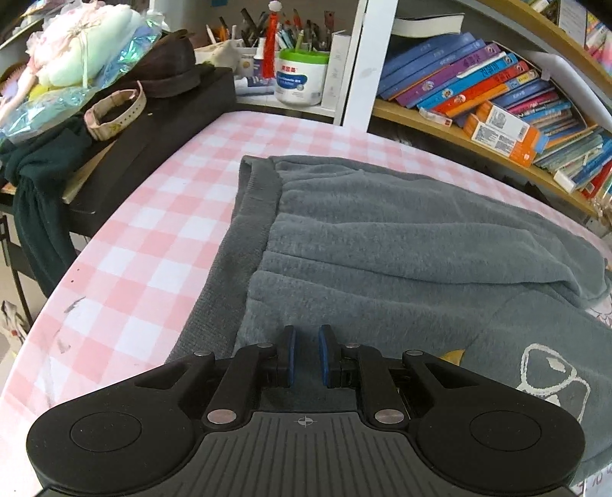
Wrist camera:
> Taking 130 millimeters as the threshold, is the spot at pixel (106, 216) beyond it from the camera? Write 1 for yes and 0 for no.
1
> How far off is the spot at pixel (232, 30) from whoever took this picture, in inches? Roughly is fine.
17 inches or so.
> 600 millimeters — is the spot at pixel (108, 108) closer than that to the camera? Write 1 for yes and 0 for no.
1
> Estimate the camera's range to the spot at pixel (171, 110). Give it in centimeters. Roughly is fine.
About 29 centimeters from the camera.
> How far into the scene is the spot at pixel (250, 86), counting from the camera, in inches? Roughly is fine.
About 18 inches.
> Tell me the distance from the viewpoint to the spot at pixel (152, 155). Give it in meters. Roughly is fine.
It's roughly 0.26 meters from the lens.
